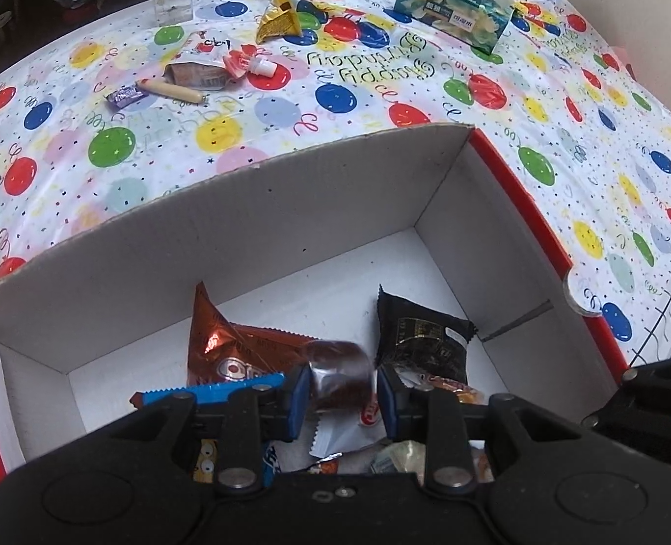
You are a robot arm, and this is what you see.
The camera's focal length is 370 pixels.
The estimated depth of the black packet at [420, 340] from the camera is 20.8 cm.
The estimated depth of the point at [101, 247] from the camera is 12.9 cm.
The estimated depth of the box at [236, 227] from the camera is 16.9 cm.
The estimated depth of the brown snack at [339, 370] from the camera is 15.7 cm.
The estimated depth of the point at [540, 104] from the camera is 40.0 cm.
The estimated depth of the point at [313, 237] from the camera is 21.5 cm.
